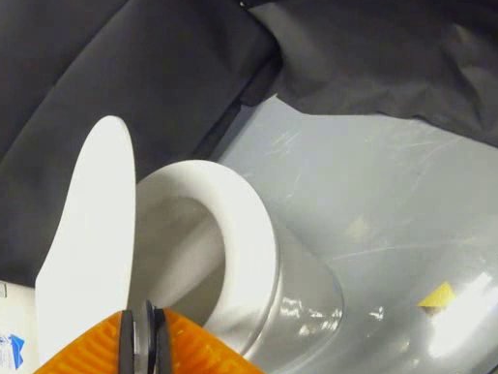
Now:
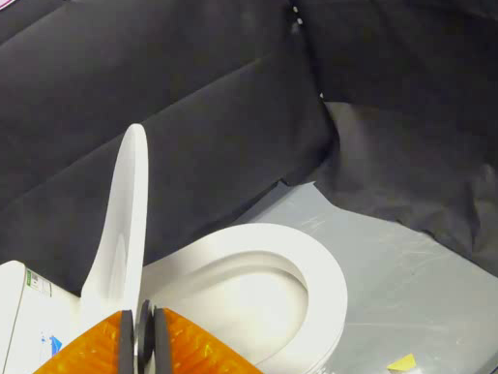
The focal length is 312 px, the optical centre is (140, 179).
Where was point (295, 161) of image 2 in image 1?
[240, 78]
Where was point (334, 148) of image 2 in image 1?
[280, 52]
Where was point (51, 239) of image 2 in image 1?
[25, 237]
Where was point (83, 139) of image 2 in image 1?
[0, 134]
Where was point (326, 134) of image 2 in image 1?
[264, 40]
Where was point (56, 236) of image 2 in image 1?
[28, 233]
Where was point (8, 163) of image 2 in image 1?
out of view
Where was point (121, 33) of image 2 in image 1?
out of view
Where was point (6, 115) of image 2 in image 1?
out of view
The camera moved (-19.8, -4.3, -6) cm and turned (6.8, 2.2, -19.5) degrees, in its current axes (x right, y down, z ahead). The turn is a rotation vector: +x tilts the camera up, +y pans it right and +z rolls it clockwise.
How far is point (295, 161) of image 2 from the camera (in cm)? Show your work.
In image 1: (240, 78)
Lens distortion: too large to triangulate
Estimated depth ≈ 104.8 cm
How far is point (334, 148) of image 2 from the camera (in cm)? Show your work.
In image 1: (280, 52)
Lens distortion: too large to triangulate
Estimated depth ≈ 104.9 cm
